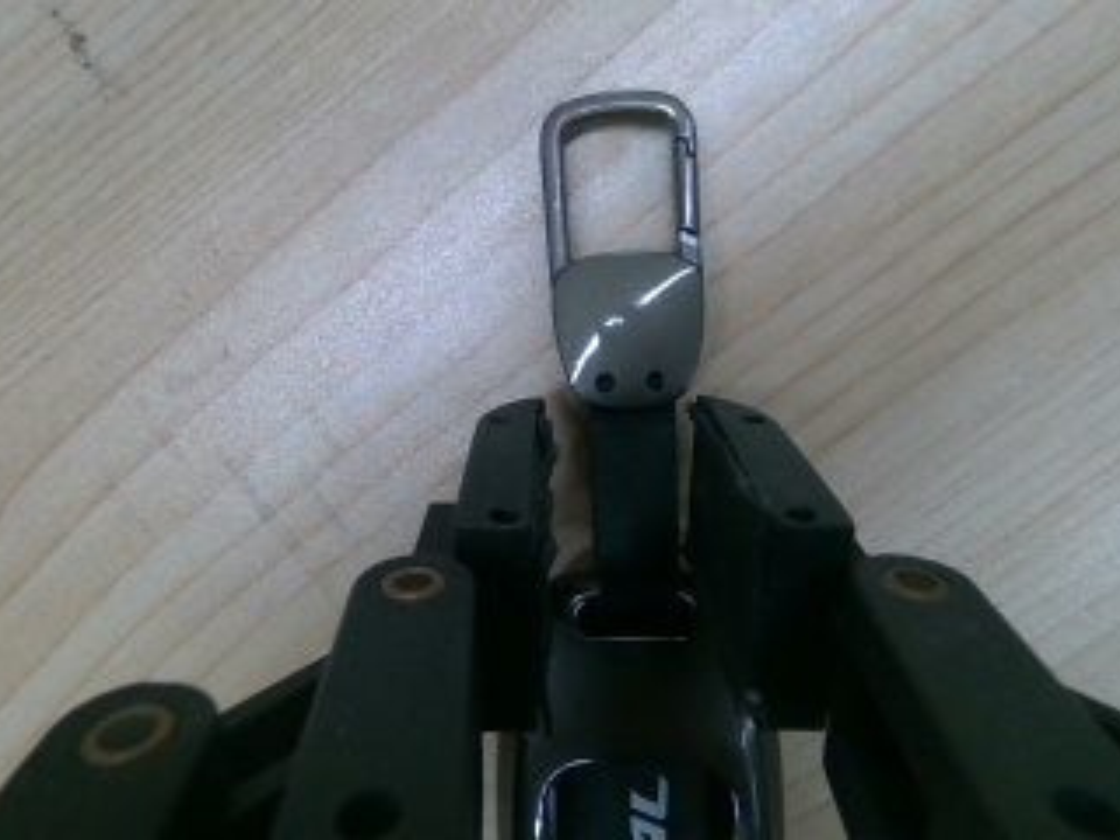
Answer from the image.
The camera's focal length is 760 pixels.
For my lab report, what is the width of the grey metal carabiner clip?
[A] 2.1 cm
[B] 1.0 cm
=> [A]
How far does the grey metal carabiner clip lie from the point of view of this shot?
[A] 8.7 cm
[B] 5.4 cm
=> [A]
